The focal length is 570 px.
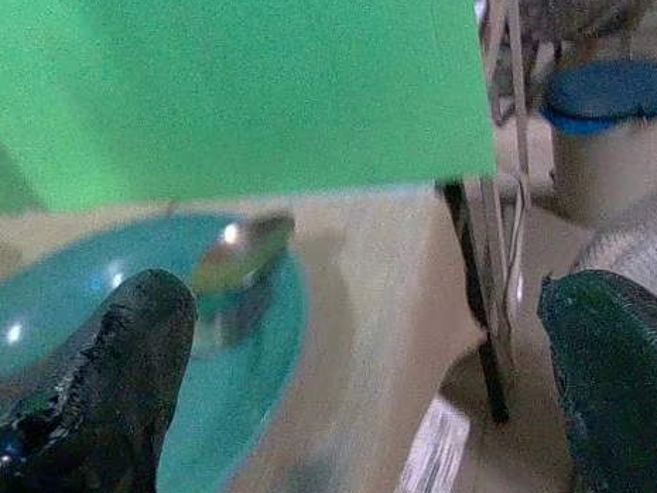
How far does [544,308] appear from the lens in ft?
0.322

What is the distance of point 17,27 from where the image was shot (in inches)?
14.79

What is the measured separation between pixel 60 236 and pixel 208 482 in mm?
320

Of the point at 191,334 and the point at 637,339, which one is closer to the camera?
the point at 637,339

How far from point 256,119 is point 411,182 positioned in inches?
4.26

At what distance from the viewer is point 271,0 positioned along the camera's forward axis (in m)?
0.311

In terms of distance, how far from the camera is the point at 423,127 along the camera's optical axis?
338 mm

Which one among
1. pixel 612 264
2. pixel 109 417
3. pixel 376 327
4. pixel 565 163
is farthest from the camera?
pixel 565 163

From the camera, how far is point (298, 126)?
1.188 ft

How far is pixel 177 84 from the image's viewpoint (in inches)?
14.49

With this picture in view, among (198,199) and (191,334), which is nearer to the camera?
(191,334)

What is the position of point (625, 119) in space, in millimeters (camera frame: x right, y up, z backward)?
(525, 225, -1005)

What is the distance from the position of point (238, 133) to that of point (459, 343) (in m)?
0.196

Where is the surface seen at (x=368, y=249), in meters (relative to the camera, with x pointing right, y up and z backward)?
(0.023, -0.002, -0.333)

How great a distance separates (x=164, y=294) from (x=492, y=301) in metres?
0.776

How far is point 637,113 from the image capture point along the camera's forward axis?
99.8 centimetres

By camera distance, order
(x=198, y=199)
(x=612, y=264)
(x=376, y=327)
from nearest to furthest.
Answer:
(x=376, y=327)
(x=198, y=199)
(x=612, y=264)

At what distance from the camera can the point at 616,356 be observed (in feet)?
0.254

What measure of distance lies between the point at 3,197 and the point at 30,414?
1.695 ft

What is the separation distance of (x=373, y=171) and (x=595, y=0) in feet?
3.493

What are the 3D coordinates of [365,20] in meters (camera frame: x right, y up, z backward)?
(0.020, 0.121, -0.303)

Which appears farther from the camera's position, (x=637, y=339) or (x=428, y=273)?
(x=428, y=273)

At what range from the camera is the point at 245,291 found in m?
0.294
